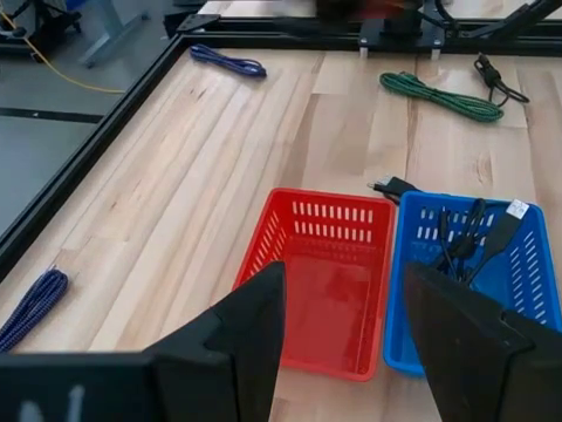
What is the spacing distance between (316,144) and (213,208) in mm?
148

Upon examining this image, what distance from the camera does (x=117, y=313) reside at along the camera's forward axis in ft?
1.184

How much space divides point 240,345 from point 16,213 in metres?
2.073

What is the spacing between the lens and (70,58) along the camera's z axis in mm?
2684

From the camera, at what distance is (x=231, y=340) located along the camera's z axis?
0.207 ft

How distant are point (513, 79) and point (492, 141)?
13.9 cm

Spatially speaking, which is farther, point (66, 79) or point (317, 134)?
point (66, 79)

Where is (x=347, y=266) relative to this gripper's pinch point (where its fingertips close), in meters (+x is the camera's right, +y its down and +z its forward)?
(0.043, 0.032, 0.242)

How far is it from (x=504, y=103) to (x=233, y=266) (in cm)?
39.3

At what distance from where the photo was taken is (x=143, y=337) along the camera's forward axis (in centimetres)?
34.2

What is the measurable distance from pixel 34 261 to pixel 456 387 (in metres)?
0.451

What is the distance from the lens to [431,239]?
34.5 cm

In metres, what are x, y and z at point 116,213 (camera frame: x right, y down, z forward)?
(-0.184, 0.003, 0.444)

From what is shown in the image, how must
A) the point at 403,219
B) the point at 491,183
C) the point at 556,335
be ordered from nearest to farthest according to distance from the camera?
the point at 556,335, the point at 403,219, the point at 491,183

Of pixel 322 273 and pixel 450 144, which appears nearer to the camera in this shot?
pixel 322 273

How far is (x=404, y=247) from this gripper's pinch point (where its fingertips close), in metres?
0.220

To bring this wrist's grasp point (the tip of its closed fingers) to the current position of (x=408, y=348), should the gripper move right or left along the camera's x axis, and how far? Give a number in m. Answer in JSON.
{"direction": "right", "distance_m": 0.079}

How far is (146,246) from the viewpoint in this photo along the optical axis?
407mm

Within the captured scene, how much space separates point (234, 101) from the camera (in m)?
0.552

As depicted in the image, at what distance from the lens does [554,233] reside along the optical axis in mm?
338

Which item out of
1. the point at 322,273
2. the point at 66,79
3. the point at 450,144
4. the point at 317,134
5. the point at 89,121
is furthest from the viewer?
the point at 66,79

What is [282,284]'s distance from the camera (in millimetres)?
93

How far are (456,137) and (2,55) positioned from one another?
336.3 centimetres

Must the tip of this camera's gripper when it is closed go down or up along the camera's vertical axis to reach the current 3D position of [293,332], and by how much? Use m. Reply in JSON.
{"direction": "down", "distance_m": 0.082}

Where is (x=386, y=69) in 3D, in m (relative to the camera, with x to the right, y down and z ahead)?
(0.156, -0.208, 0.547)

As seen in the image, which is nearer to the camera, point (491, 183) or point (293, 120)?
point (491, 183)

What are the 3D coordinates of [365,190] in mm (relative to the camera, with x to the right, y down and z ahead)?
(93, -22, 409)
